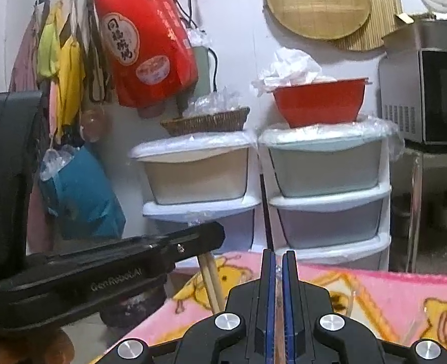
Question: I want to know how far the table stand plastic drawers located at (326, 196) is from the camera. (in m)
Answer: 0.776 m

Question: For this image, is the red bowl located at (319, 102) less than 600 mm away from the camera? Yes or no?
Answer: No

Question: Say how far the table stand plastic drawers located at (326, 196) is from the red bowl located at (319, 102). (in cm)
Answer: 24.5 cm

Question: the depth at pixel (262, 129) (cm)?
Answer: 108.4 cm

